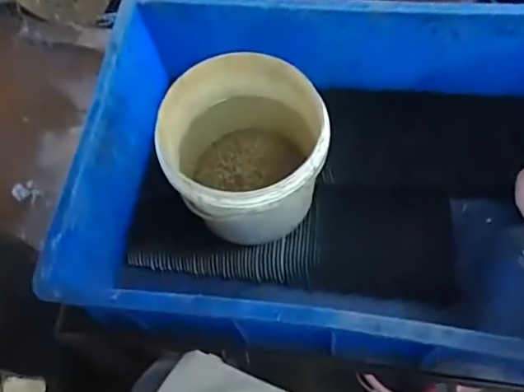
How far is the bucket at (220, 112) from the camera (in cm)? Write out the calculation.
Endpoints: (242, 52), (242, 244)
Real size ≈ 19.9 cm
Size in pixels = 244 − 52 = 192 px
Focal length ≈ 550 px
Depth = focal length × real size ÷ size in pixels = 550 × 19.9 ÷ 192 = 57.0 cm
